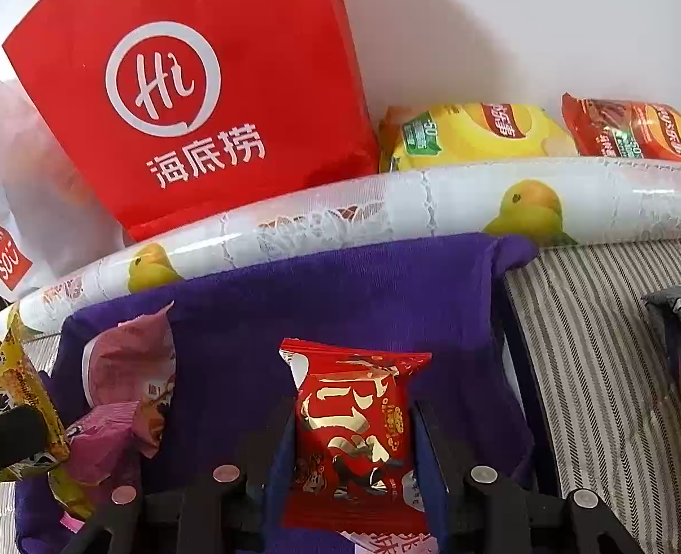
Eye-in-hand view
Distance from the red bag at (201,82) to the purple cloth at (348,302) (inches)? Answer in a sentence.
The estimated distance from the red bag at (201,82) to the purple cloth at (348,302) is 6.5 in.

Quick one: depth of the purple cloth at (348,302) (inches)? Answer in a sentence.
The distance from the camera to the purple cloth at (348,302) is 7.9 in.

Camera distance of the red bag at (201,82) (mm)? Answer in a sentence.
Along the camera's viewing axis, the red bag at (201,82) is 177 mm out.

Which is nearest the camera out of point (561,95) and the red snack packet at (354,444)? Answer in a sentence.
Looking at point (561,95) and the red snack packet at (354,444), the camera sits closer to the red snack packet at (354,444).

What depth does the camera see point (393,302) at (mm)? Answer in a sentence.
Relative to the camera, point (393,302) sits at a depth of 194 mm.

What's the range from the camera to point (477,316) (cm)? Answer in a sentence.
Looking through the camera, point (477,316) is about 15.9 cm away.

